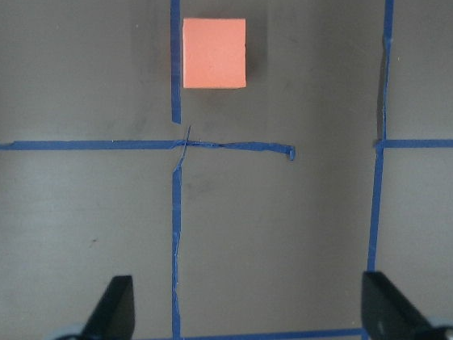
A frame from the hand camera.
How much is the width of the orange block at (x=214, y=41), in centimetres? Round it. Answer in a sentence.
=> The span of the orange block at (x=214, y=41) from edge to edge is 6 cm.
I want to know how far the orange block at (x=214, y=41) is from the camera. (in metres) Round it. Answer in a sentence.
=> In this image, the depth of the orange block at (x=214, y=41) is roughly 0.34 m.
